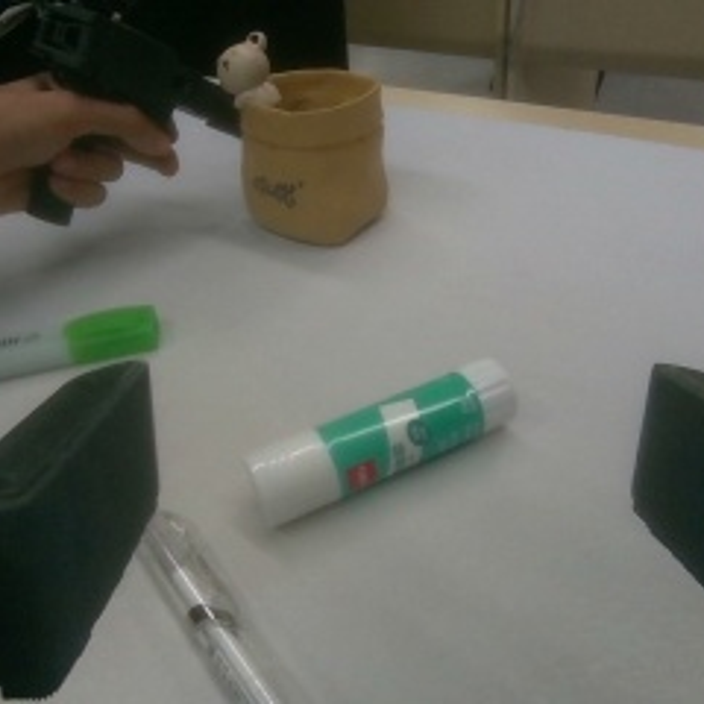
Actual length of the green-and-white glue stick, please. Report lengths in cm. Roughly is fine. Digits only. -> 9
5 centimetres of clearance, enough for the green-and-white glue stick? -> yes
